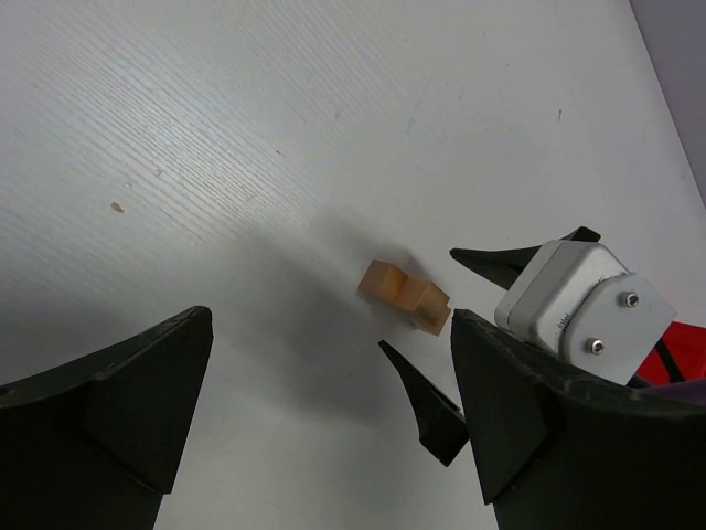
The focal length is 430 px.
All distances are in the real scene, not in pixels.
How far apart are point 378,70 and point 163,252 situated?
0.196 metres

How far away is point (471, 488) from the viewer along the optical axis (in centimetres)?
43.5

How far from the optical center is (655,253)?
1.897 ft

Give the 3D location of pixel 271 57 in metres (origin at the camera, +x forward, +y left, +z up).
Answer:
(0.269, 0.045, 0.132)

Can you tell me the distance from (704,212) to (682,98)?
21.1 centimetres

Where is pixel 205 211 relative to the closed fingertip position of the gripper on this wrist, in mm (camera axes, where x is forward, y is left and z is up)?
(111, 78, 51)

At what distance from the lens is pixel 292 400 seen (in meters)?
0.311

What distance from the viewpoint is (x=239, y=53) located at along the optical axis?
259 millimetres

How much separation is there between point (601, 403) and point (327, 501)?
32.2 cm

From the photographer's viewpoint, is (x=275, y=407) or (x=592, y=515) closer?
(x=592, y=515)

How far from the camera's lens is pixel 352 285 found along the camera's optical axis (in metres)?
0.324

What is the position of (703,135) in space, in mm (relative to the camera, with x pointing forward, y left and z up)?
(551, -461, 172)

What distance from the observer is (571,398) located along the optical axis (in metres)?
0.071

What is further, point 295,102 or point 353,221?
point 353,221

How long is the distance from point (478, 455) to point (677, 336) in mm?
593

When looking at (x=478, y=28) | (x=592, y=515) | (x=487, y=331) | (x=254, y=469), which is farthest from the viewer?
(x=478, y=28)

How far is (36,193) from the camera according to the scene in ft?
0.707

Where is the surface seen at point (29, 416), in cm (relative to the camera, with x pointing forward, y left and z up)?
(6.6, 4.9, -2.3)

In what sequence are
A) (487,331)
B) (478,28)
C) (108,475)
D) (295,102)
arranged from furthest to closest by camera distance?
(478,28) > (295,102) > (487,331) > (108,475)

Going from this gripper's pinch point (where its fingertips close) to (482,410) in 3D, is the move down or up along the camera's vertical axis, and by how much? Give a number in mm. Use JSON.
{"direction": "down", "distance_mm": 20}

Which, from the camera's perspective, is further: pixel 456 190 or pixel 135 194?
pixel 456 190

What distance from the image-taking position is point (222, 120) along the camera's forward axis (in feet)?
0.848

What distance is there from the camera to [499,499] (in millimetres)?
102

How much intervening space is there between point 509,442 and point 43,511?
0.295 ft

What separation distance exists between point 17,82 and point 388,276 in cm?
23.6

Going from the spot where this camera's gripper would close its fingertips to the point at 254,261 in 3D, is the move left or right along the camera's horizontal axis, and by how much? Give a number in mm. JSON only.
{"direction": "left", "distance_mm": 53}

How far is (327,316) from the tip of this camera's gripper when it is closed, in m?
0.168
